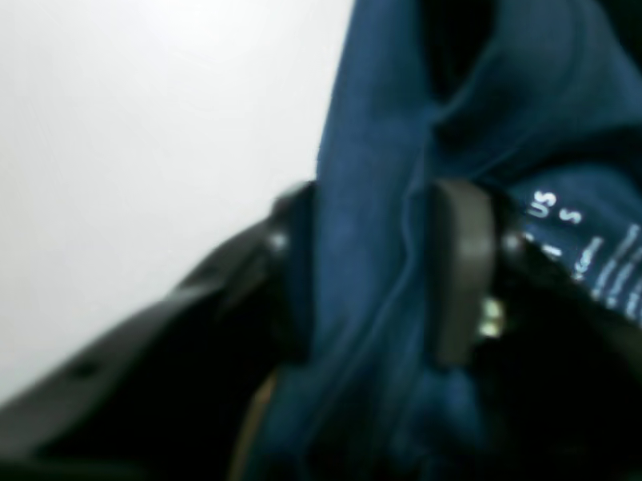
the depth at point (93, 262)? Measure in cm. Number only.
10.5
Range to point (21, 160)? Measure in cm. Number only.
10.0
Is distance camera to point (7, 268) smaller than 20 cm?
yes
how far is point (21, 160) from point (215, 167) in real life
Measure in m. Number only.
0.039
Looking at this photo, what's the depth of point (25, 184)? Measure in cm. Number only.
10.1
